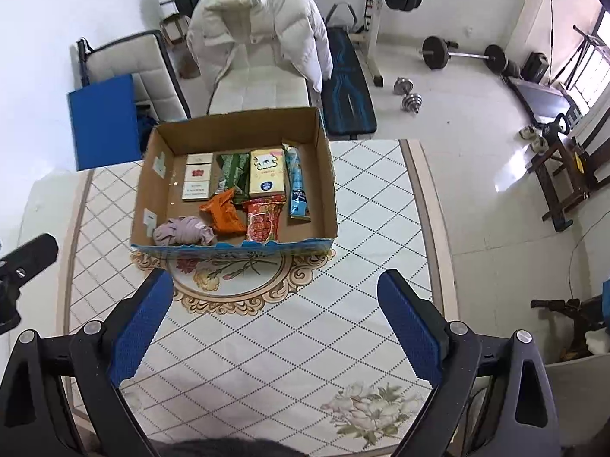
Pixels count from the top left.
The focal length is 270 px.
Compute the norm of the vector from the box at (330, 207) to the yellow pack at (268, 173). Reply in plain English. Measured point to point, the box at (330, 207) and the yellow pack at (268, 173) are 13.5 centimetres apart.
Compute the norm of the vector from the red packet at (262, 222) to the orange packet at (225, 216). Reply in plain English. Measured point to point, the red packet at (262, 222) and the orange packet at (225, 216) are 6.7 centimetres apart.
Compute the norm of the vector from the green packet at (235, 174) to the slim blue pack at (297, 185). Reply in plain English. Measured point to point, the green packet at (235, 174) and the slim blue pack at (297, 185) are 11.7 centimetres apart.
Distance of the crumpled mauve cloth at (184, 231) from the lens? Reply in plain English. The range from the camera to the crumpled mauve cloth at (184, 231) is 45.8 centimetres.
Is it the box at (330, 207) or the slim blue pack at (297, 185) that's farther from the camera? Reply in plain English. When the box at (330, 207) and the slim blue pack at (297, 185) are compared by camera distance, the farther is the slim blue pack.
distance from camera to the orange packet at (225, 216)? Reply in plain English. Looking through the camera, the orange packet at (225, 216) is about 46.6 centimetres away.
